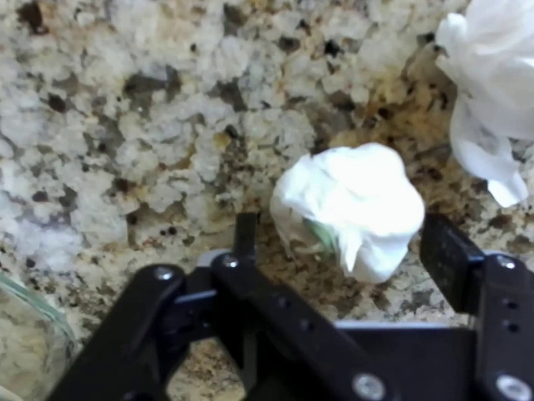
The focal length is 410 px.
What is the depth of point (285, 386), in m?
0.079
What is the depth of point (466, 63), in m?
0.121
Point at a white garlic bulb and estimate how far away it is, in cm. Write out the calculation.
Location: (354, 206)
Endpoints: (277, 181), (419, 229)
Apparent size = sqrt((419 - 277)^2 + (229 - 181)^2) = 150 px
True size: about 5.0 cm
Distance from the camera = focal length * true size / apparent size = 410 * 5.0 / 150 = 13.7 cm
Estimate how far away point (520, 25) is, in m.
0.108
